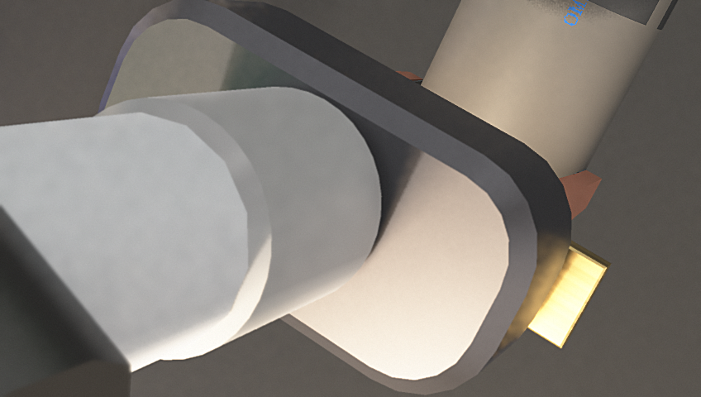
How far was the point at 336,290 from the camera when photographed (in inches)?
9.39

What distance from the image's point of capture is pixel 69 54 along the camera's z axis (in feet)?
2.188

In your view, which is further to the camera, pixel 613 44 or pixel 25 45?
pixel 25 45

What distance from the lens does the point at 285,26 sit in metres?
0.254

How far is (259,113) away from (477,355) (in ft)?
0.224

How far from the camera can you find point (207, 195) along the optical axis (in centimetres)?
17.7

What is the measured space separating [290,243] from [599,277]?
0.294 ft

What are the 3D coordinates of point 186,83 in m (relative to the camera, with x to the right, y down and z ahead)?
(-0.036, -0.025, 0.247)

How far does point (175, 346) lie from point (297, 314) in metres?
0.064

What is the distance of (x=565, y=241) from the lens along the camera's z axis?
0.245 metres

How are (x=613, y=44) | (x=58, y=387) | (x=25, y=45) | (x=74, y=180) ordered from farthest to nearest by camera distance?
(x=25, y=45), (x=613, y=44), (x=74, y=180), (x=58, y=387)

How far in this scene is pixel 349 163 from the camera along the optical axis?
217 millimetres

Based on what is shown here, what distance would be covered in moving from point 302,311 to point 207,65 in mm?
57

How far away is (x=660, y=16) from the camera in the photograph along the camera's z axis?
34.1 centimetres

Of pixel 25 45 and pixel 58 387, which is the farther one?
pixel 25 45

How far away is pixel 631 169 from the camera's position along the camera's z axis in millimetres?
652

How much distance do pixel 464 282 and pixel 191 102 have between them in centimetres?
6.9

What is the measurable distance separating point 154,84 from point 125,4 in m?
0.447

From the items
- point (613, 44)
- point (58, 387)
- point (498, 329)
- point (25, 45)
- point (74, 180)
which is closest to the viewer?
point (58, 387)

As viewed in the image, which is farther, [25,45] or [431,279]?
[25,45]

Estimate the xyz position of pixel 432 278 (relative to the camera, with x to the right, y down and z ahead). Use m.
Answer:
(0.017, 0.016, 0.229)

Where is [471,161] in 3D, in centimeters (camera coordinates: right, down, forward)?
(2.4, -0.7, 22.5)

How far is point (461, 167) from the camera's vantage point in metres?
0.224
